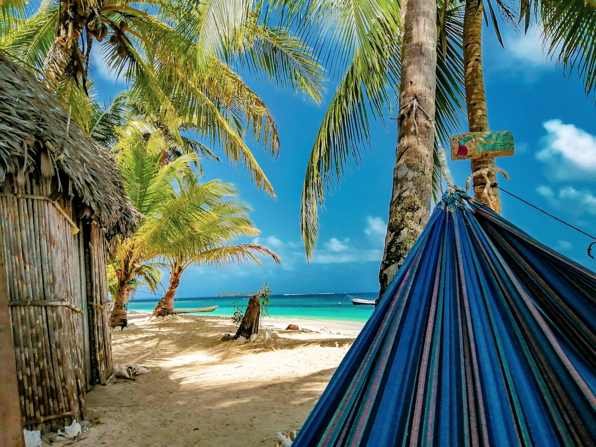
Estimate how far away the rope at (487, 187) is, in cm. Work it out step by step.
Edges: (507, 173), (489, 205)
True size ≈ 12.3 cm
Size in pixels = √((507 - 489)² + (205 - 173)²) = 37 px
Focal length ≈ 380 px
Distance from the camera = focal length × true size / size in pixels = 380 × 12.3 / 37 = 126.3 cm
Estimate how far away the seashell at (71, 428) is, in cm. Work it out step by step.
Edges: (63, 436), (79, 424)
True size ≈ 10.8 cm
Size in pixels = √((79 - 63)² + (436 - 424)²) = 20 px
Distance from the camera = focal length × true size / size in pixels = 380 × 10.8 / 20 = 205.2 cm
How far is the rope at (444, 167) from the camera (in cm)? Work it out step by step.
Edges: (439, 147), (449, 186)
True size ≈ 13.4 cm
Size in pixels = √((449 - 439)² + (186 - 147)²) = 40 px
Distance from the camera = focal length × true size / size in pixels = 380 × 13.4 / 40 = 127.3 cm
